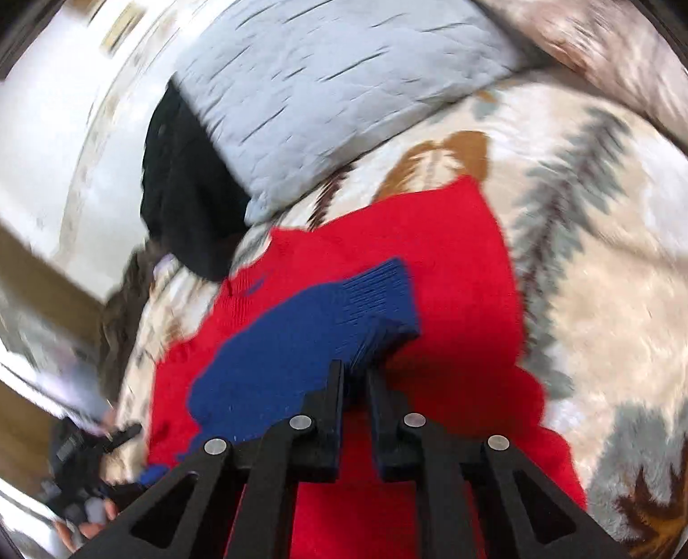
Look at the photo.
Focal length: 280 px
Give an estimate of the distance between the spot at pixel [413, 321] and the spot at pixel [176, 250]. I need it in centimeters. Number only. 45.4
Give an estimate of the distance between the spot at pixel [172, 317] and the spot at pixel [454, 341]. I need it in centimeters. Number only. 53.3
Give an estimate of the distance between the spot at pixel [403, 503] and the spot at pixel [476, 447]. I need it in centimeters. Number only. 5.9
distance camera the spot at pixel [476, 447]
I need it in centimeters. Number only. 6.3
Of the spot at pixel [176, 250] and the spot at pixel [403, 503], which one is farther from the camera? spot at pixel [176, 250]
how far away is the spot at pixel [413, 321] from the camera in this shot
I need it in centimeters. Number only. 13.4
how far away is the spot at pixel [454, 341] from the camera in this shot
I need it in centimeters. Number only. 11.7
